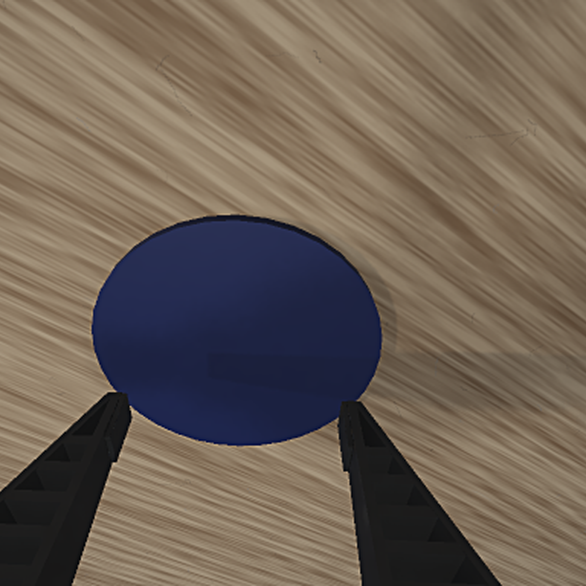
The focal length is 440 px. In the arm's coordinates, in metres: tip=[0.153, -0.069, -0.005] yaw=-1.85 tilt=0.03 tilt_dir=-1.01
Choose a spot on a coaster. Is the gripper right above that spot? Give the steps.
Coaster: at (237, 330)
Going straight down, the gripper lands at: (238, 362)
Offset right in the picture ≈ -0.001 m
Offset up in the picture ≈ 0.013 m
Picture right, in the arm's axes = (cos(yaw), sin(yaw)) = (cos(-1.85), sin(-1.85)) = (-0.276, -0.961)
Picture up, in the arm's axes = (-sin(yaw), cos(yaw)) = (0.961, -0.276)
Move = offset right × picture right + offset up × picture up = -0.001 × (-0.276, -0.961) + 0.013 × (0.961, -0.276) = (0.013, -0.003) m
New position = tip + move = (0.153, -0.069) + (0.013, -0.003) = (0.166, -0.072) m
Length of the move = √(0.013² + (-0.003)²) = 0.013 m
Lined up (within 0.02 m)? 0.013 < 0.02, so yes
